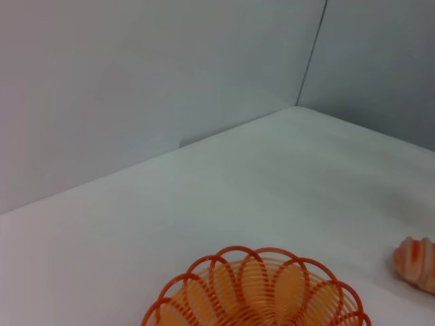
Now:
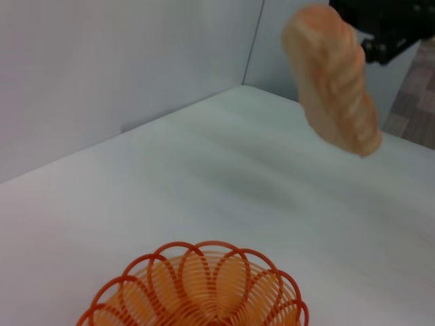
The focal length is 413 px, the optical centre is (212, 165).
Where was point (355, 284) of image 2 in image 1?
[417, 305]
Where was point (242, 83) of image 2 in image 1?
[296, 103]
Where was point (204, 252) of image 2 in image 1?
[263, 259]
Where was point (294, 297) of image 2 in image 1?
[355, 309]
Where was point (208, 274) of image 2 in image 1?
[266, 280]
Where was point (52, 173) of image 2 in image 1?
[118, 180]
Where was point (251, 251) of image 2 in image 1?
[310, 261]
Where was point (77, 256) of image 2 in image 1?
[140, 256]
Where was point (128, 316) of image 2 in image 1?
[191, 313]
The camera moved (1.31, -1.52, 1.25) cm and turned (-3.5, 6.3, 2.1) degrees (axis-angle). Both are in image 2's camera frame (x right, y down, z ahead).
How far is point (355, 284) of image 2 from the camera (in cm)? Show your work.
In image 1: (417, 305)
Lens distortion: small
Without the rotation = (417, 305) rotated by (3.5, -6.3, -2.1) degrees = (364, 265)
Parallax in y = 265 - 284 = -19 px
Pixels from centre = 265 - 165 = 100 px
Depth = (focal length × move down - pixels from centre × move ahead) / parallax = (413 × (-1.52) - 100 × 1.25) / (-19) = (-627.76 - 125) / (-19) = -752.76 / (-19) = 39.6 cm
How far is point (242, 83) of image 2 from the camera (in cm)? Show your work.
In image 1: (296, 103)
Lens distortion: small
Without the rotation = (296, 103) rotated by (3.5, -6.3, -2.1) degrees = (247, 76)
Parallax in y = 76 - 83 = -7 px, too small to triangulate
Estimated depth ≈ 86.6 cm
